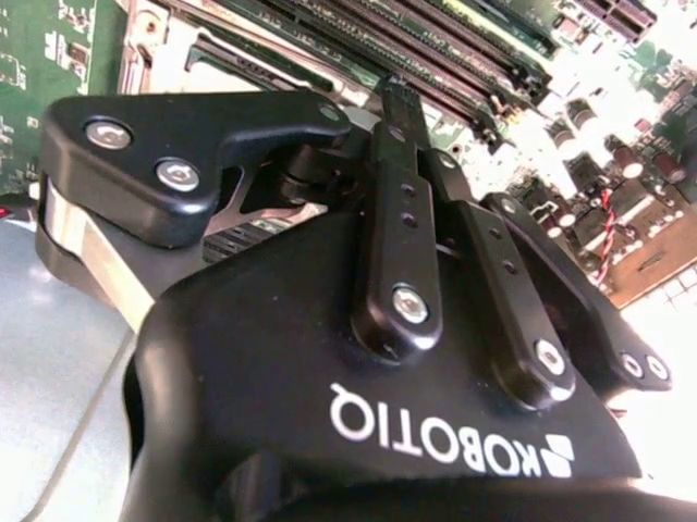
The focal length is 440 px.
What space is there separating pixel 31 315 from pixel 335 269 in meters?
0.16

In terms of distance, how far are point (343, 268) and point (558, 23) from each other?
0.386 feet

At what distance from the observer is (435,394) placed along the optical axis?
6.1 cm

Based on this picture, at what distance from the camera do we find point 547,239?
0.361 feet

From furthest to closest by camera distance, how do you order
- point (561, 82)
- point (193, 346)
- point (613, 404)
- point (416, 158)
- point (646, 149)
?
1. point (646, 149)
2. point (561, 82)
3. point (416, 158)
4. point (613, 404)
5. point (193, 346)

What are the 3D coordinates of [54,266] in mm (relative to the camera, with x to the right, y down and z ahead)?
(-58, 1, 85)

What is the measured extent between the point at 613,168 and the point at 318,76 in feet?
0.39

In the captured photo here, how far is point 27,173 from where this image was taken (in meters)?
0.18

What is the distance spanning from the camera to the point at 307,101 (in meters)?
0.11

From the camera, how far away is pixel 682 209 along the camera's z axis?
16.2 cm

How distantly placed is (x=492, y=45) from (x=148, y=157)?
115mm

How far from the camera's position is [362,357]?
61 mm

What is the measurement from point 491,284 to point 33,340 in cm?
17.7

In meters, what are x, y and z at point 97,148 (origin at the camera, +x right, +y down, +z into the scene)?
(-0.039, -0.018, 0.067)

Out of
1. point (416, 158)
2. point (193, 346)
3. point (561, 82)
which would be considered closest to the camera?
point (193, 346)

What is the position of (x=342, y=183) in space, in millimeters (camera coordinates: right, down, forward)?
(-1, -19, 107)

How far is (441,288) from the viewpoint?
81 millimetres

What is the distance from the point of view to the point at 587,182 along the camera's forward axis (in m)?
0.16

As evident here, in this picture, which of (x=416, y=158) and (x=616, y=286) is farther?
(x=616, y=286)

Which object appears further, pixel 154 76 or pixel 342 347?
pixel 154 76

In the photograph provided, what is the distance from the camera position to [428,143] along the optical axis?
0.404ft

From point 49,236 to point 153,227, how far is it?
1.11 inches

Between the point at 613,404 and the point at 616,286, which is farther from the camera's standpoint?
the point at 616,286
